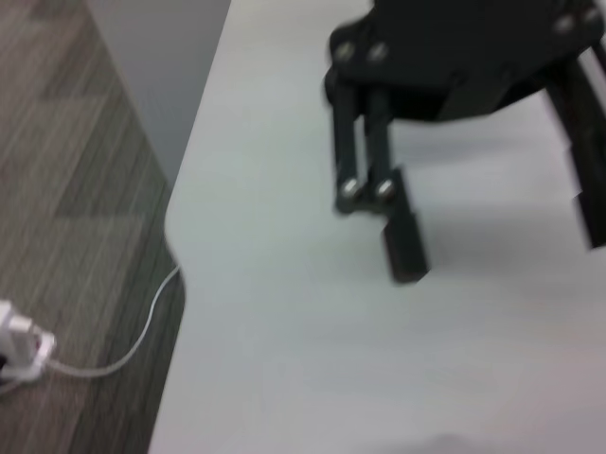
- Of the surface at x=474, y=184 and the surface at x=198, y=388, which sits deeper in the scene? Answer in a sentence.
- I'd go with the surface at x=474, y=184.
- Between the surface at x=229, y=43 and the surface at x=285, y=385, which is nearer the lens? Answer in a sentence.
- The surface at x=285, y=385 is closer to the camera.
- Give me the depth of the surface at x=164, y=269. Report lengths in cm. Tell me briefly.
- About 132.0 cm from the camera.
